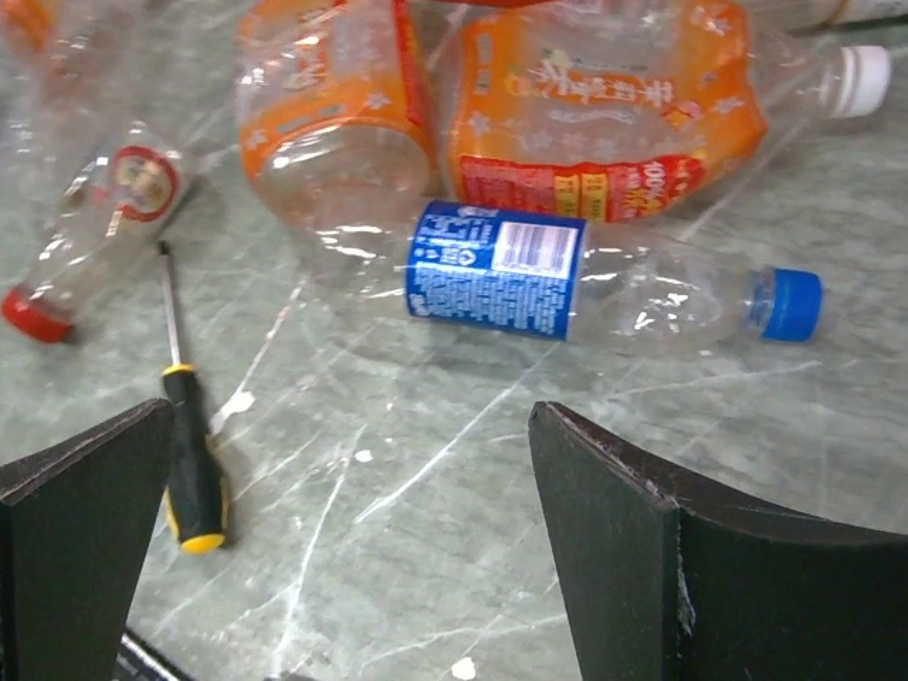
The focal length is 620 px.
If this shot were printed on clear film and looked at from the back, would the blue-capped bottle near [600, 284] appear on the right or left of the dark red cap near [27, 318]? -> Left
If the camera pans right, does the dark red cap near [27, 318] leave the frame earlier or later than whatever is at the centre right now? -> Earlier
